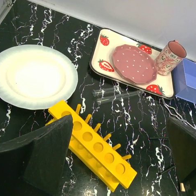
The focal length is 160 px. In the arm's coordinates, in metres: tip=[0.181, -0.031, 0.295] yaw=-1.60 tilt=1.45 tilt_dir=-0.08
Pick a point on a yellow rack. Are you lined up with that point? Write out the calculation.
Yellow rack: at (93, 149)
Going straight down, the gripper lands at: (73, 168)
Offset right in the image ≈ 0.021 m
Offset up in the image ≈ 0.026 m
Image right, in the arm's axes = (cos(yaw), sin(yaw)) = (cos(-1.60), sin(-1.60)) = (-0.029, -1.000)
Image up, in the arm's axes = (-sin(yaw), cos(yaw)) = (1.000, -0.029)
Move = offset right × image right + offset up × image up = 0.021 × (-0.029, -1.000) + 0.026 × (1.000, -0.029) = (0.025, -0.022) m
Goal = tip + move = (0.181, -0.031) + (0.025, -0.022) = (0.206, -0.053) m
Length of the move = √(0.025² + (-0.022)²) = 0.033 m
Lined up (within 0.02 m)? 0.033 ≥ 0.02, so no
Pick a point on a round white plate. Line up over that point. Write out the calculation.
Round white plate: at (31, 75)
Going straight down, the gripper lands at: (73, 168)
Offset right in the image ≈ -0.155 m
Offset up in the image ≈ 0.226 m
Image right, in the arm's axes = (cos(yaw), sin(yaw)) = (cos(-1.60), sin(-1.60)) = (-0.029, -1.000)
Image up, in the arm's axes = (-sin(yaw), cos(yaw)) = (1.000, -0.029)
Move = offset right × image right + offset up × image up = -0.155 × (-0.029, -1.000) + 0.226 × (1.000, -0.029) = (0.230, 0.148) m
Goal = tip + move = (0.181, -0.031) + (0.230, 0.148) = (0.411, 0.117) m
Length of the move = √(0.230² + 0.148²) = 0.274 m
Lined up before the move (within 0.02 m)? 0.274 ≥ 0.02, so no
